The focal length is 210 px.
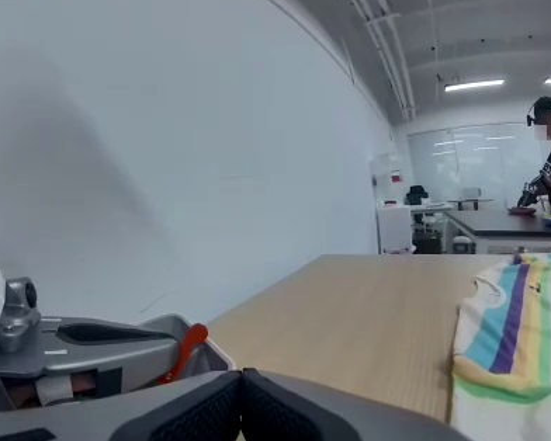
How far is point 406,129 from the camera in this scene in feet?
13.456

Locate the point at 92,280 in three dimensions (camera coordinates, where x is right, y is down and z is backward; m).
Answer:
(-0.302, 0.087, -0.263)

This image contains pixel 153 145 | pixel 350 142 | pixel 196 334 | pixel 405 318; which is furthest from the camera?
pixel 350 142

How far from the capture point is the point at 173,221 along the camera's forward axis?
0.404 metres

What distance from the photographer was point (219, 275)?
1.552ft

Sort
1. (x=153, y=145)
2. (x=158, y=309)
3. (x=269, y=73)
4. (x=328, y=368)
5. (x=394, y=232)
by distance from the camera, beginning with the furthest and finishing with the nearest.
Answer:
(x=394, y=232), (x=269, y=73), (x=153, y=145), (x=158, y=309), (x=328, y=368)

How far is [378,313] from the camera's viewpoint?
0.308 meters

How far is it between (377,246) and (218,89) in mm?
1684

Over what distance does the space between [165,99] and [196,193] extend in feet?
0.756

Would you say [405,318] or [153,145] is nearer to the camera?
[405,318]

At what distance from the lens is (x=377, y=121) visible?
2594 mm

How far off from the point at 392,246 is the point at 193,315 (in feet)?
5.739

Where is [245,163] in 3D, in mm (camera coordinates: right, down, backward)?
(-82, -161, -597)

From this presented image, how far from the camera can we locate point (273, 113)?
74.9cm

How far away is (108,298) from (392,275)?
590mm

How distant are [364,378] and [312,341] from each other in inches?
3.74

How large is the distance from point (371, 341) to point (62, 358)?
0.311 meters

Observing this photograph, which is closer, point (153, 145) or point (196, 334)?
point (196, 334)

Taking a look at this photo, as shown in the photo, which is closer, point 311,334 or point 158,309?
point 311,334

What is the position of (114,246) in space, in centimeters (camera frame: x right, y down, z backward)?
(-27.8, 3.5, -30.4)

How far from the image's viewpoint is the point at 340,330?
0.919 ft

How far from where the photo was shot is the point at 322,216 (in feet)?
3.075

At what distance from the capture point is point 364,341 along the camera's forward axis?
0.797 ft
